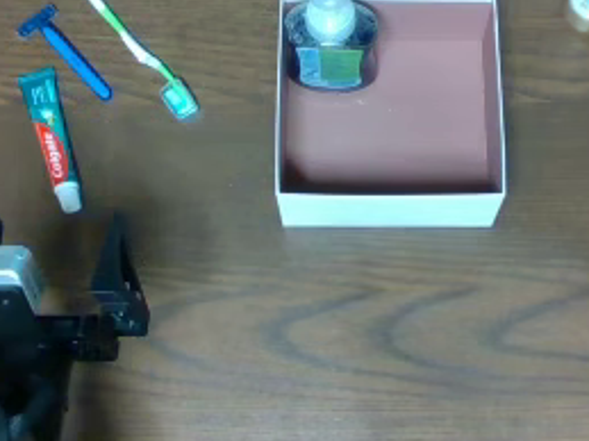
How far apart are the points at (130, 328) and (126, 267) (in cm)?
4.4
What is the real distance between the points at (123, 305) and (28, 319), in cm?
6.3
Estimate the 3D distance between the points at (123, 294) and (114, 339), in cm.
5.4
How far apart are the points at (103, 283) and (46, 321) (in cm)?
4.6
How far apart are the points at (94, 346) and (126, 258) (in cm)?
7.0
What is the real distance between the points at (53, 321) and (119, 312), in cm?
4.4
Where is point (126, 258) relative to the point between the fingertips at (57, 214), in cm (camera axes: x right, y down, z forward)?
5.3, 3.0, -1.3
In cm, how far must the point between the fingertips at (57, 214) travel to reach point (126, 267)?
6.6
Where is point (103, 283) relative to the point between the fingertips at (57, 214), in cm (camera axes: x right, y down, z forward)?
4.7, 4.3, -6.4
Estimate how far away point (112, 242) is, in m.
0.724
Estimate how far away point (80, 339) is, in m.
0.695
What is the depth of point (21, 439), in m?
0.619
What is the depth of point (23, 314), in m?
0.700
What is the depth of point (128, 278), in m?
0.746
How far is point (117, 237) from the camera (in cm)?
72.8
